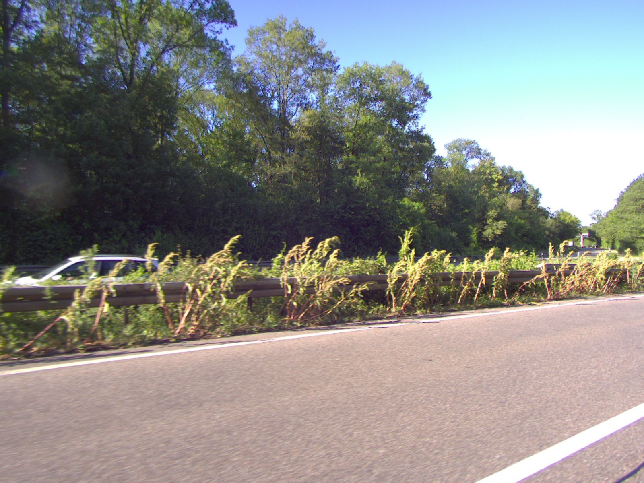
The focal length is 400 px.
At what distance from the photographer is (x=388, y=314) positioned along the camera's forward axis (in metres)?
7.15

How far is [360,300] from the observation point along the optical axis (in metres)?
7.98

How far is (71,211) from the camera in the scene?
24.7 meters

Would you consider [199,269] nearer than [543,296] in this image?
Yes

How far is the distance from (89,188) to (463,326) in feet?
75.4

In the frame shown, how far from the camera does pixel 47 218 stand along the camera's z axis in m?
21.7

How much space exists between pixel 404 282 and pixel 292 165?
3706 centimetres

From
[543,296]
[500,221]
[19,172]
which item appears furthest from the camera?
[500,221]

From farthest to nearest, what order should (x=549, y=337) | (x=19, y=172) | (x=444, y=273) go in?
(x=19, y=172), (x=444, y=273), (x=549, y=337)

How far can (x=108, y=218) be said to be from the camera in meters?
24.1

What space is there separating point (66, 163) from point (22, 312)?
20.7 meters

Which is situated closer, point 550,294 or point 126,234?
point 550,294

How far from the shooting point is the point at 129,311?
625 cm

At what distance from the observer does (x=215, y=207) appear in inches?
1391

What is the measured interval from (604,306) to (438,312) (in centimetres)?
415

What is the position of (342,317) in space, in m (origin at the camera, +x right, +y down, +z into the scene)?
(0.35, 1.25, 6.79)

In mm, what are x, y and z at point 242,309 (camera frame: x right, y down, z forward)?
(-1338, 1089, 6551)

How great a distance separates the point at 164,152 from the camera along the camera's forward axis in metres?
27.2

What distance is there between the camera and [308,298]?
7781 millimetres

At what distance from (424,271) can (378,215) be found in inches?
1193

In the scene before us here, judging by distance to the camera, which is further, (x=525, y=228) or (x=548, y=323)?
(x=525, y=228)

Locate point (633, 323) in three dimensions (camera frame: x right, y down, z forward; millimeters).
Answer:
(5370, 1366, 7078)

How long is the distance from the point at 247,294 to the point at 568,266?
362 inches
